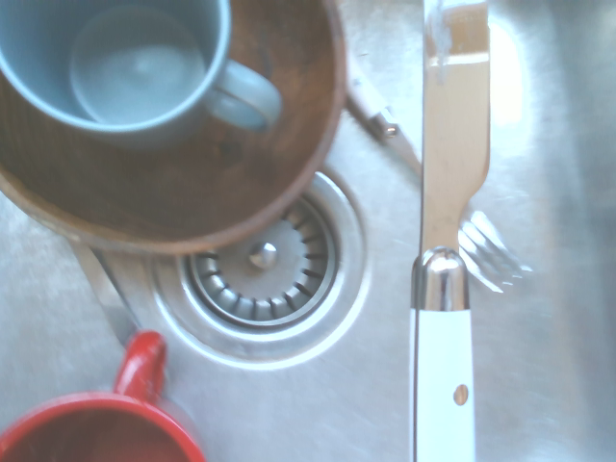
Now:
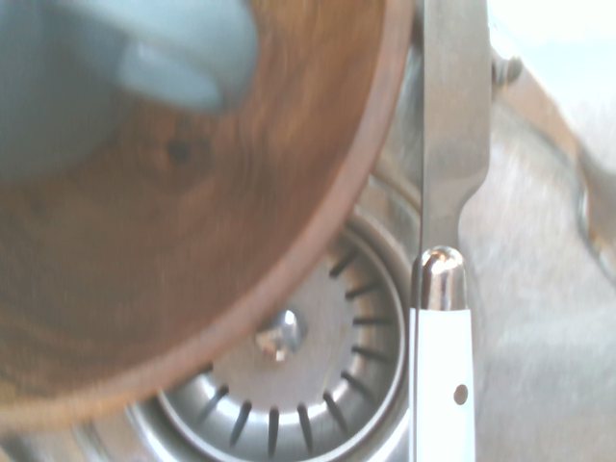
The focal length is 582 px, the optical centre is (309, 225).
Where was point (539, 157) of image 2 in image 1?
[406, 174]
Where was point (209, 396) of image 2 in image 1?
[219, 286]
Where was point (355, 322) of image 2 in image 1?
[305, 257]
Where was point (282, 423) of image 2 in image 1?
[259, 305]
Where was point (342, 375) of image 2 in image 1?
[293, 284]
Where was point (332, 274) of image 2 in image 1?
[294, 228]
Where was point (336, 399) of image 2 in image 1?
[290, 295]
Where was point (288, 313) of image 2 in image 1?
[268, 244]
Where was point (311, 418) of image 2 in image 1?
[276, 303]
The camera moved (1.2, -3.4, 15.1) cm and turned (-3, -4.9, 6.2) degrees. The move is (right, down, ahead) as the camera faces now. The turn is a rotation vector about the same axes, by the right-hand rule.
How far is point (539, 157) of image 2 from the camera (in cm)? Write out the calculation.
In image 1: (406, 174)
Lens distortion: small
Corrected for the turn = (406, 174) rotated by (3, 4.9, -6.2) degrees = (451, 129)
Shift in x = 451 - 539 = -88 px
Pixels from centre = 451 - 309 = 142 px
Depth = (focal length × move right - pixels from centre × move ahead) / shift = (582 × 1.2 - 142 × 15.1) / (-88) = (698.4 - 2144.2) / (-88) = -1445.8 / (-88) = 16.4 cm
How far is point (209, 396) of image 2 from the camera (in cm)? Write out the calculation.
In image 1: (219, 286)
Lens distortion: small
Corrected for the turn = (219, 286) rotated by (3, 4.9, -6.2) degrees = (275, 262)
Shift in y = 262 - 396 = -134 px
Pixels from centre = 262 - 225 = 37 px
Depth = (focal length × move down - pixels from centre × move ahead) / shift = (582 × (-3.4) - 37 × 15.1) / (-134) = (-1978.8 - 558.7) / (-134) = -2537.5 / (-134) = 18.9 cm
